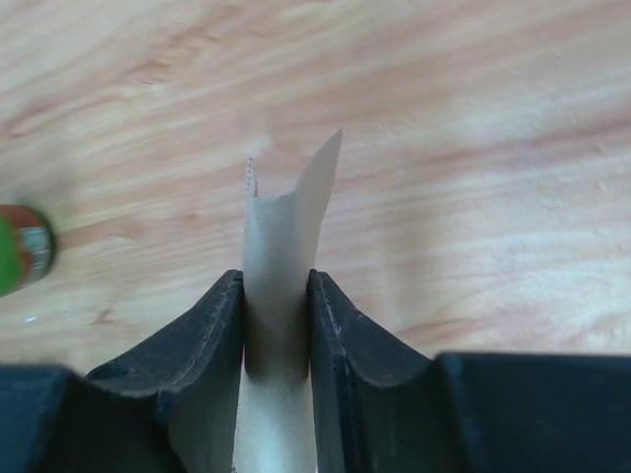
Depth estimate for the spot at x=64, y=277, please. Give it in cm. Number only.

34.6

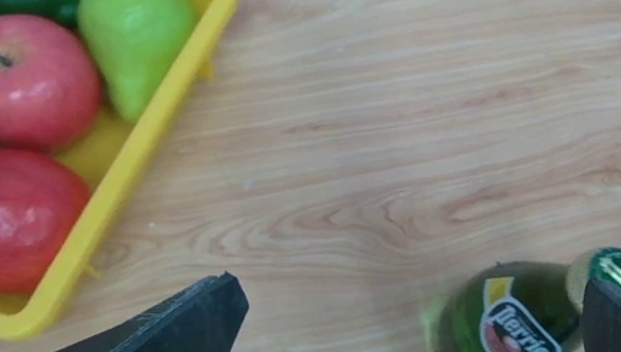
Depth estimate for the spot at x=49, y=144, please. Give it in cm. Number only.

38.2

